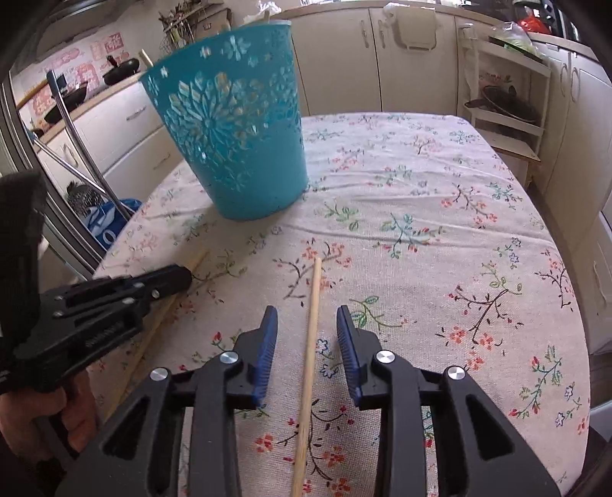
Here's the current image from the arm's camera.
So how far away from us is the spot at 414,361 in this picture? 11 centimeters
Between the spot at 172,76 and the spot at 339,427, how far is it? 22 centimeters
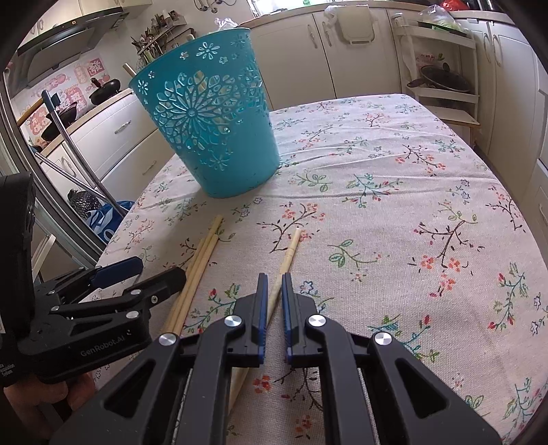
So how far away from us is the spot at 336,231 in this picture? 15 centimeters
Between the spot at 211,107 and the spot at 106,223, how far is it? 67 centimeters
